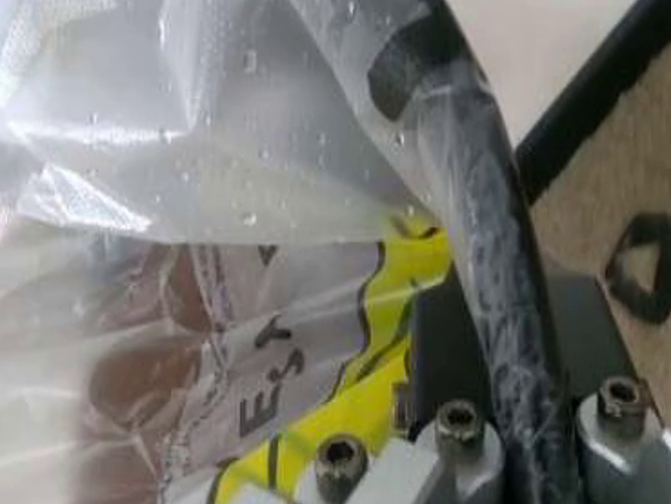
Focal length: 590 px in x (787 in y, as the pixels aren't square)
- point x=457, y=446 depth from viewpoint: 8.7 cm
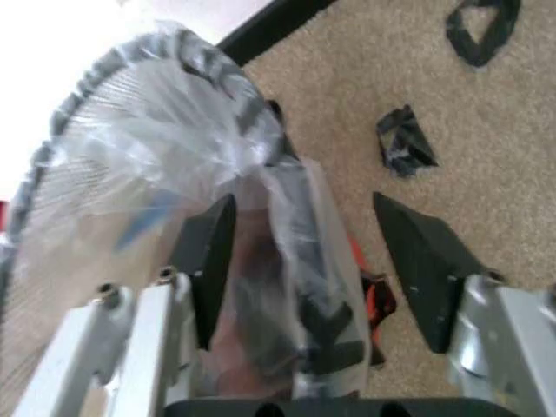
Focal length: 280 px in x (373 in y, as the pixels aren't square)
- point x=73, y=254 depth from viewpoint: 17.4 cm
